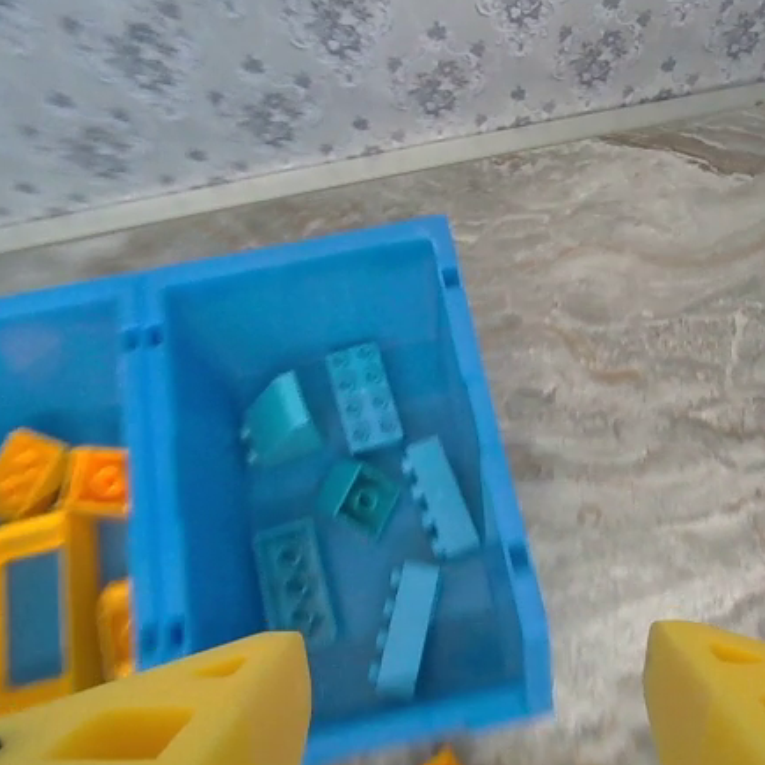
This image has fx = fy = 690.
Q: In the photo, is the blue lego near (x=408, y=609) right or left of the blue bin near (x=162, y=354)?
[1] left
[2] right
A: 2
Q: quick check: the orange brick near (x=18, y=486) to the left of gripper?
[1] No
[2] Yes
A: 2
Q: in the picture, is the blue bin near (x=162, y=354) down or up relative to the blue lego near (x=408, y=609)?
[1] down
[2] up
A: 2
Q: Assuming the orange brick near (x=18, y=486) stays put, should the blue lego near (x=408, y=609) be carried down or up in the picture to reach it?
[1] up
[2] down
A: 1
